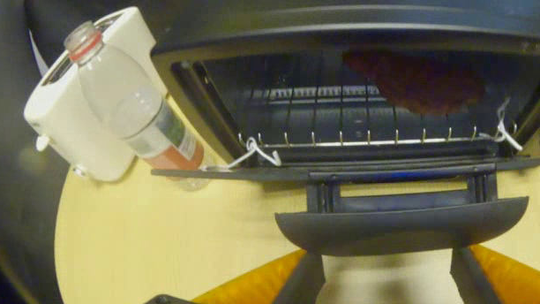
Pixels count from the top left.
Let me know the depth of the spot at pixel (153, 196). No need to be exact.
33 centimeters.
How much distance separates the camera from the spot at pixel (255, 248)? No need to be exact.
Estimated at 25 centimeters.
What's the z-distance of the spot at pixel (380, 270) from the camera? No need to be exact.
Roughly 20 centimeters.
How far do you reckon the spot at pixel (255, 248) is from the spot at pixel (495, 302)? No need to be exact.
The distance is about 21 centimeters.
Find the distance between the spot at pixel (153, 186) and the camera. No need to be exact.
The spot at pixel (153, 186) sits about 34 centimeters away.
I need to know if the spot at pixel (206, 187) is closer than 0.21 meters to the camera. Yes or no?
no
